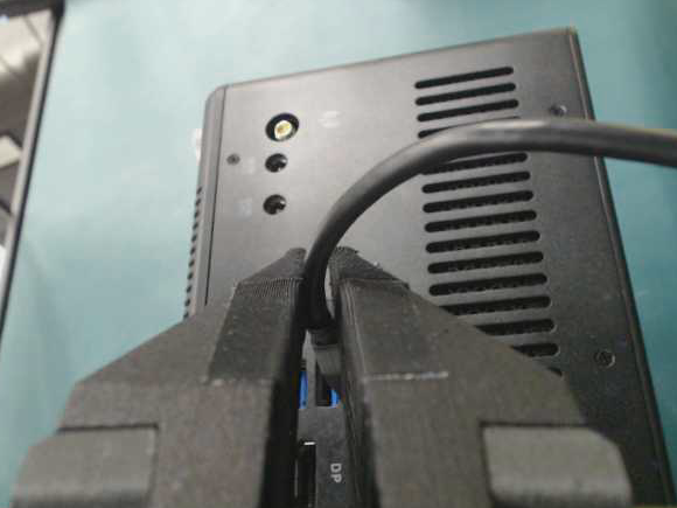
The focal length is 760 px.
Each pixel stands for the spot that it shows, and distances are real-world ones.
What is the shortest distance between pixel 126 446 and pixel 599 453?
1.91 inches

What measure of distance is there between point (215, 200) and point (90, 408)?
133 millimetres

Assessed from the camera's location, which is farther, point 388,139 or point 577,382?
point 388,139

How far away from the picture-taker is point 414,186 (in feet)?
0.667

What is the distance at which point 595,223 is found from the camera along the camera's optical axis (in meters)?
0.190

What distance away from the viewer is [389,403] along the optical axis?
0.085m

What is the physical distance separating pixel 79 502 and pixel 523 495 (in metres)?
0.043

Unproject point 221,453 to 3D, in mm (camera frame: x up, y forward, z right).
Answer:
(-21, 78, -12)

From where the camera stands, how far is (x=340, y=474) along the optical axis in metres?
0.180

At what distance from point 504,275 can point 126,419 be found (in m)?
0.123

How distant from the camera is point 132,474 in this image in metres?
0.075

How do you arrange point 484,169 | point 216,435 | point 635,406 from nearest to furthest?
point 216,435, point 635,406, point 484,169

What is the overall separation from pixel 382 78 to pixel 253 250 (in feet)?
0.213

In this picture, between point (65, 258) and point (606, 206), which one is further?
point (65, 258)

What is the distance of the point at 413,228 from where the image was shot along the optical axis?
19.7 centimetres

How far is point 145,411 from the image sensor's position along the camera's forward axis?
3.26 inches

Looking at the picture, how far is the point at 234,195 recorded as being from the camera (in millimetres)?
212

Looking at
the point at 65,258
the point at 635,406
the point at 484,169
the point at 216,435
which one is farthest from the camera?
the point at 65,258

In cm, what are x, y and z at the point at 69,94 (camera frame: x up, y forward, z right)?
(8.0, 38.0, -13.5)

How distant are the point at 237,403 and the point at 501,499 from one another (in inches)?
1.18

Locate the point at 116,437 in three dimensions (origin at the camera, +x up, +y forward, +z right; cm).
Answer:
(-1.9, 7.9, -2.3)

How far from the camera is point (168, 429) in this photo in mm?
81
